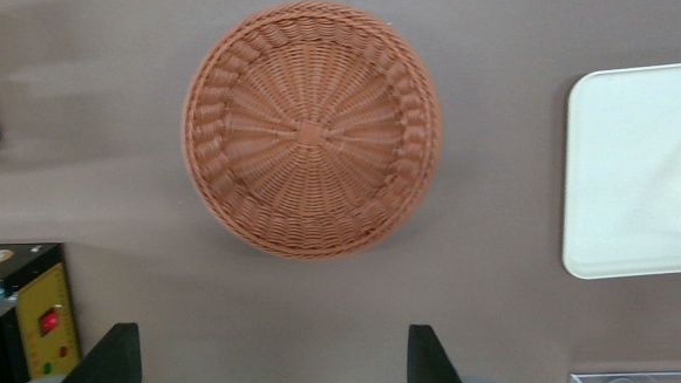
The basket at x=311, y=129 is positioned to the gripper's right.
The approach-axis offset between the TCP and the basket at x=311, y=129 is 41 centimeters.
